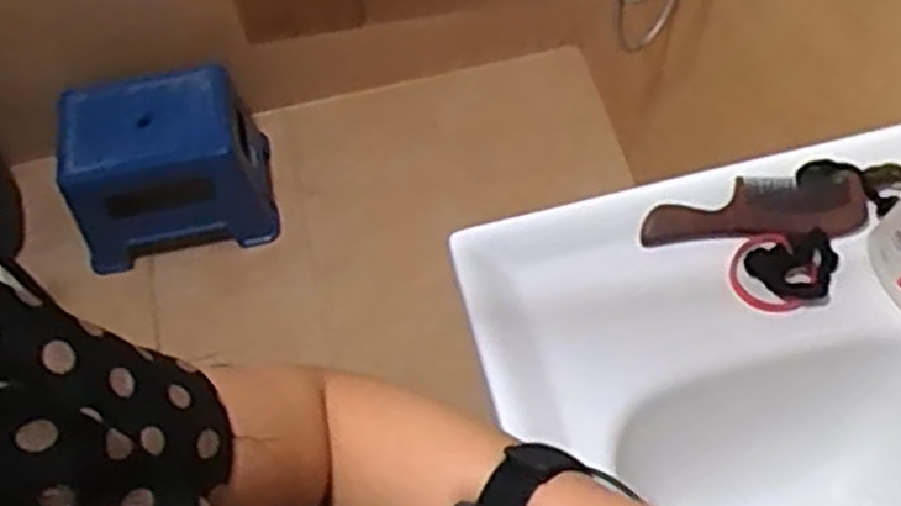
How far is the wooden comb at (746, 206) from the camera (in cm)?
77.2
